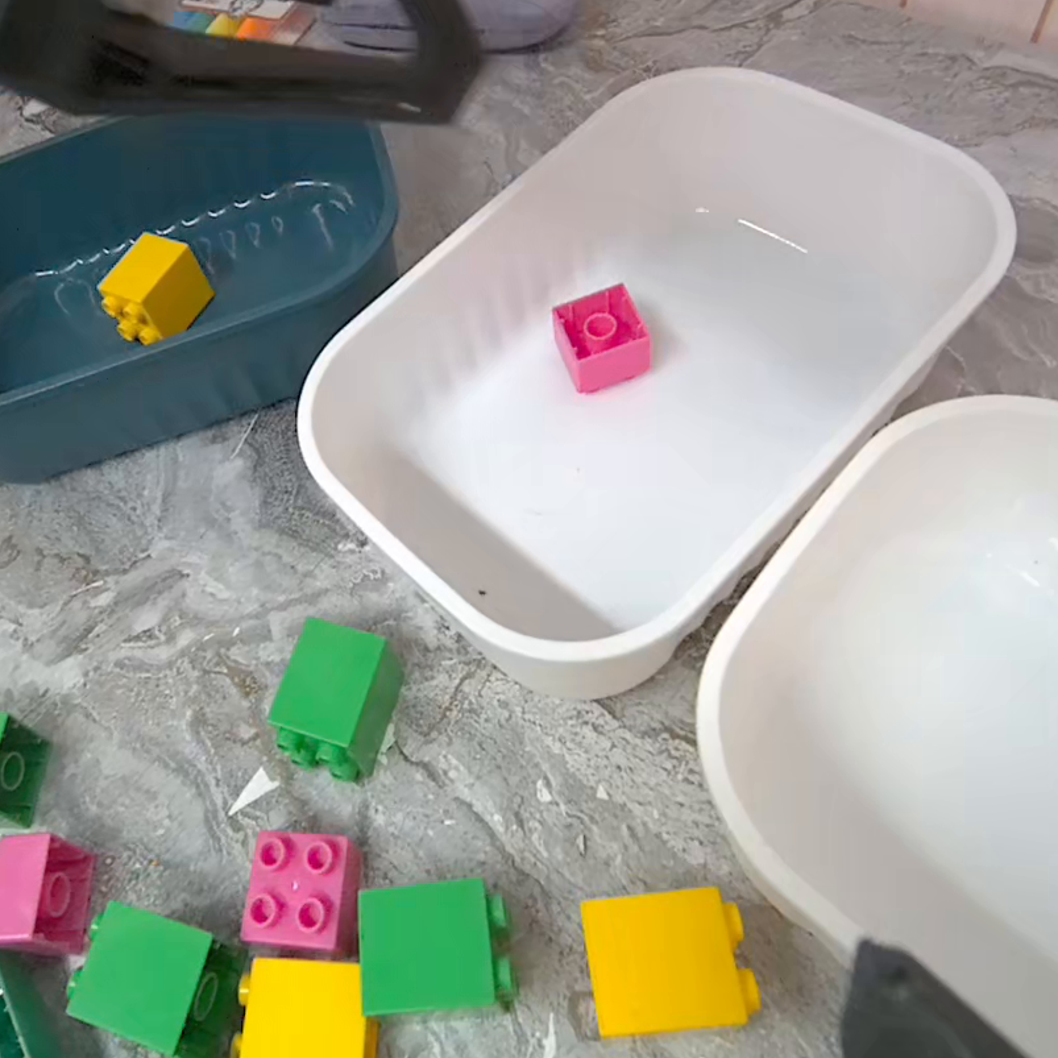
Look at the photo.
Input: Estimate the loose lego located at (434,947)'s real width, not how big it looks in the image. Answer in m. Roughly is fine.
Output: Close to 0.04 meters.
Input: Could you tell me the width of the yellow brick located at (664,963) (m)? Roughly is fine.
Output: Best guess: 0.04 meters.
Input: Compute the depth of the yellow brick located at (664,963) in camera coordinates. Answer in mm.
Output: I'd estimate 238 millimeters.
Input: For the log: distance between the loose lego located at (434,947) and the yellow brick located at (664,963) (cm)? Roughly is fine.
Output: It's about 6 centimeters.
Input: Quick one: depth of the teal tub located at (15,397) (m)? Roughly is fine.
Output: 0.36 meters, roughly.
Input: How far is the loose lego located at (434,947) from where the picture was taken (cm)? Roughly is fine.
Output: Depth: 25 centimeters.
